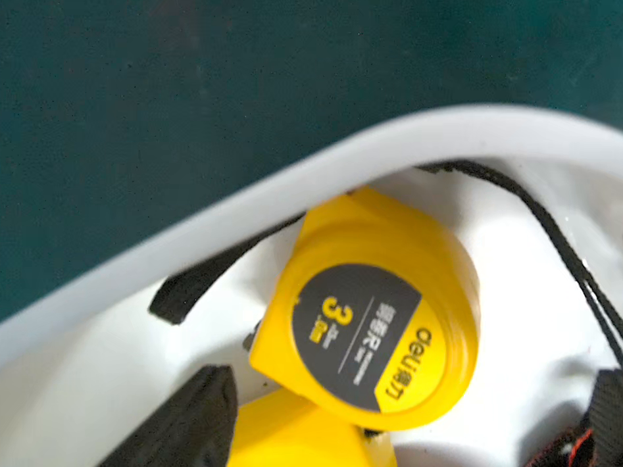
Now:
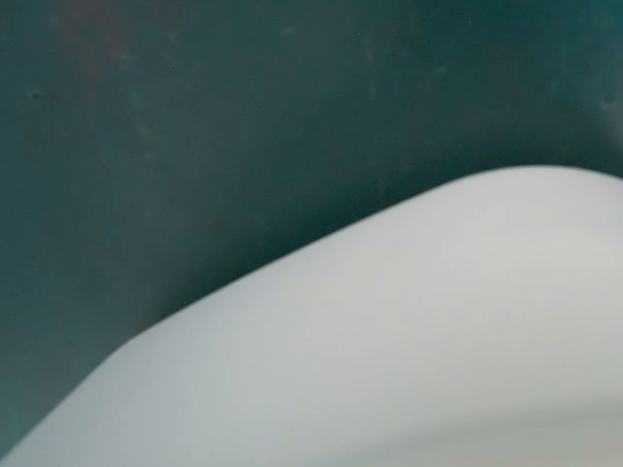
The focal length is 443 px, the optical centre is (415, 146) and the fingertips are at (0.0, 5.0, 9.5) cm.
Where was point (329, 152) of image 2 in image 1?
[330, 108]
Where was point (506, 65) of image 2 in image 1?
[448, 49]
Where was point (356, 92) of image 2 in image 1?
[349, 66]
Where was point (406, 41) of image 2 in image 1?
[383, 33]
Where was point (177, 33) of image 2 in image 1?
[232, 25]
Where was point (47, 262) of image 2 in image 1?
[121, 187]
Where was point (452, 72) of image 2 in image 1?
[413, 54]
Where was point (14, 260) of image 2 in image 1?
[97, 185]
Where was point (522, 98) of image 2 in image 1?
[458, 71]
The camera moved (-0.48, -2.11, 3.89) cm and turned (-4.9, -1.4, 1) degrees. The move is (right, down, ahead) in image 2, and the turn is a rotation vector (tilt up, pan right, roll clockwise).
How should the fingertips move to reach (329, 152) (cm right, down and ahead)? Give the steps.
Match in image 1: (330, 108)
Lens distortion: small
With the camera's turn undone = (330, 108) rotated by (4.9, 1.4, -1) degrees = (339, 71)
Shift in y = 71 - 152 = -81 px
Pixels from centre = 71 - 146 = -75 px
Depth = (focal length * move down - pixels from centre * move ahead) / shift = (443 * (-2.11) - (-75) * 3.89) / (-81) = (-934.73 - (-291.75)) / (-81) = -642.98 / (-81) = 7.9 cm
Right of the camera = (x - centre x) * depth / focal length = (329 - 415) * 7.9 / 443 = -1.5 cm
Down from the camera = (y - centre y) * depth / focal length = (152 - 146) * 7.9 / 443 = 0.1 cm
From the fingertips = (right, down, depth) - fingertips = (-1.5, 0.1, 7.9) - (0.0, 5.0, 9.5) = (-1.5, -4.9, -1.6) cm
Between the fingers? no
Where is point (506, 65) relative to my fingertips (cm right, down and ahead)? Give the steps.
Match in image 1: (448, 49)
Lens distortion: small
With the camera's turn undone = (448, 49) rotated by (4.9, 1.4, -1) degrees = (458, 8)
Shift in y = 8 - 65 = -57 px
Pixels from centre = 8 - 146 = -138 px
Depth = (focal length * move down - pixels from centre * move ahead) / shift = (443 * (-2.11) - (-138) * 3.89) / (-57) = (-934.73 - (-536.82)) / (-57) = -397.91 / (-57) = 7.0 cm
Right of the camera = (x - centre x) * depth / focal length = (506 - 415) * 7.0 / 443 = 1.4 cm
Down from the camera = (y - centre y) * depth / focal length = (65 - 146) * 7.0 / 443 = -1.3 cm
From the fingertips = (right, down, depth) - fingertips = (1.4, -1.3, 7.0) - (0.0, 5.0, 9.5) = (1.4, -6.3, -2.5) cm
Between the fingers? no
